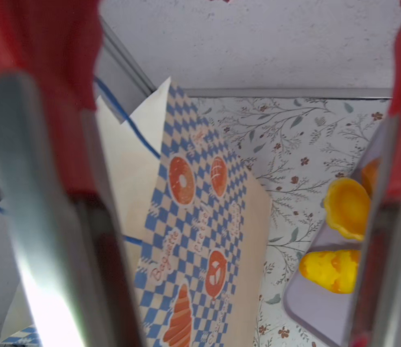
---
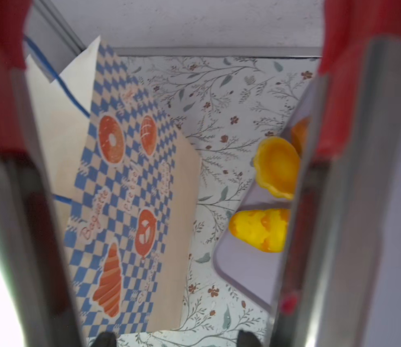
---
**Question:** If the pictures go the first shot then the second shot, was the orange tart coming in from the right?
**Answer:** yes

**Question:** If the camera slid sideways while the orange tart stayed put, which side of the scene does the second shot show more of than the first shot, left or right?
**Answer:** right

